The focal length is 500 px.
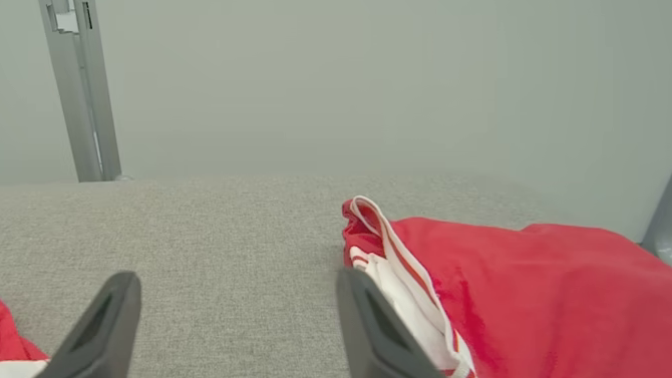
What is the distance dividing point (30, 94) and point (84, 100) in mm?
81

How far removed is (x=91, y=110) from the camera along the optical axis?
0.721 m

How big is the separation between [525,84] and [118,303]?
0.836 meters

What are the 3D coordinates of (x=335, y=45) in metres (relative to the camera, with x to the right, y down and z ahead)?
(-0.004, -0.206, 0.762)

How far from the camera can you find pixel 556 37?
822mm

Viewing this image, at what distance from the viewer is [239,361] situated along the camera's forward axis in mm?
248

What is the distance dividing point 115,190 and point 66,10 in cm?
37.1

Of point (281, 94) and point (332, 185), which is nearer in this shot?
point (332, 185)

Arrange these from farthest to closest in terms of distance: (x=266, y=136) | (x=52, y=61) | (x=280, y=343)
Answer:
(x=266, y=136), (x=52, y=61), (x=280, y=343)

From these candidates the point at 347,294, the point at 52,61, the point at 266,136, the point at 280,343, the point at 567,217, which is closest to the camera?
the point at 347,294

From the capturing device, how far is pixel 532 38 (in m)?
0.815

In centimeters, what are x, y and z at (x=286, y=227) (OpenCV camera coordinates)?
(-3.8, 2.9, 38.4)

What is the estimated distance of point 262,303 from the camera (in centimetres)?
29.3

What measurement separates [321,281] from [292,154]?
0.514 meters

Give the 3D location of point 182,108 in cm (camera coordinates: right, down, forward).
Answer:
(-23.5, -12.6, 75.3)

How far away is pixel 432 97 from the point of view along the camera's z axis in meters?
0.823

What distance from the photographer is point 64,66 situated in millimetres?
681

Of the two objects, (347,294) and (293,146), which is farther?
(293,146)

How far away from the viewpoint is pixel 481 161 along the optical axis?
2.895 feet

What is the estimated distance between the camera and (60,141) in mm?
720

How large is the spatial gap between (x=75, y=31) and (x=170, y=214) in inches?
17.30

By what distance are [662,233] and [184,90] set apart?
86.8cm

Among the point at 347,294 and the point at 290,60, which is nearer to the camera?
the point at 347,294
